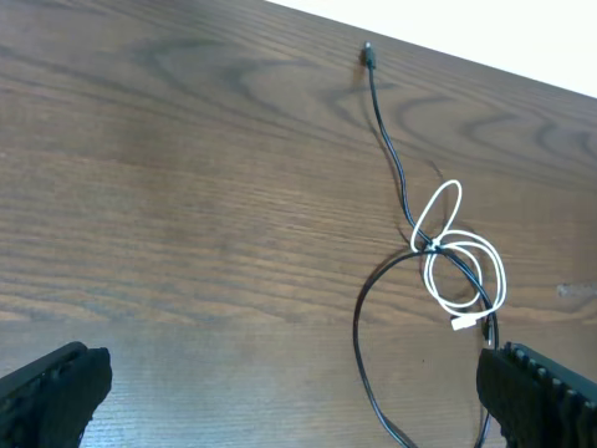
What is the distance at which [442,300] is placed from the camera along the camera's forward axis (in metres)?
0.474

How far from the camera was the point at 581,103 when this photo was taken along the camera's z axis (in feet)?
2.062

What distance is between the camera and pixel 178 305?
368 millimetres

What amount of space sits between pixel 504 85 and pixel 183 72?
1.452 ft

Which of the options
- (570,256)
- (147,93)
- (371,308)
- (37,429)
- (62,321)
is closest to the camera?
(37,429)

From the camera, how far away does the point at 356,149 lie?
46.5cm

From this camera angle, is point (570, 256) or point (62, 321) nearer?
point (62, 321)

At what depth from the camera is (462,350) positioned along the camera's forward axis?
474mm

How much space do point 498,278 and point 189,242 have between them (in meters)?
0.382

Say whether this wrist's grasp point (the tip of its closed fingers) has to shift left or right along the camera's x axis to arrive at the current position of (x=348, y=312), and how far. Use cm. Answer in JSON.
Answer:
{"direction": "right", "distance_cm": 5.5}

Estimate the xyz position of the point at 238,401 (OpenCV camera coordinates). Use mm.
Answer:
(-56, 165, 374)

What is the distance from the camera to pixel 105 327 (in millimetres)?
344

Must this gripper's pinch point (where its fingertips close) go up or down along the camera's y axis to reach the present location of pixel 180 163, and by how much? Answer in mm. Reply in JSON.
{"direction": "up", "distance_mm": 92}

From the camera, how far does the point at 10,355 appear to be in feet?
1.040

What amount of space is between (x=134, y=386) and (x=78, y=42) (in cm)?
31.7

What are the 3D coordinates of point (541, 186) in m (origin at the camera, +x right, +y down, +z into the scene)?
(0.342, -0.053, 0.567)

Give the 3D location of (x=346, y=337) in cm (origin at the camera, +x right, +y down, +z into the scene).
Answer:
(5.0, 11.9, 42.3)

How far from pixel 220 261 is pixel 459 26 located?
1.311 feet

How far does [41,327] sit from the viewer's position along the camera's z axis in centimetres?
32.8

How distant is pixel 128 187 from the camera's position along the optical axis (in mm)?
369

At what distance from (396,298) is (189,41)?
351 mm

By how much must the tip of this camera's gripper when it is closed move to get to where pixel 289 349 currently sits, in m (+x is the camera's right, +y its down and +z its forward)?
(-0.008, 0.090, 0.304)

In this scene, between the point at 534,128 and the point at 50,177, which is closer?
the point at 50,177

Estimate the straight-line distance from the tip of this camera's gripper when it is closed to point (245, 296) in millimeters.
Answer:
303

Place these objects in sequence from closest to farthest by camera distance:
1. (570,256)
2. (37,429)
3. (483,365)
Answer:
(37,429) → (483,365) → (570,256)

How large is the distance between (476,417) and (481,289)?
0.486 ft

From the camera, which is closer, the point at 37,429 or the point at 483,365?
the point at 37,429
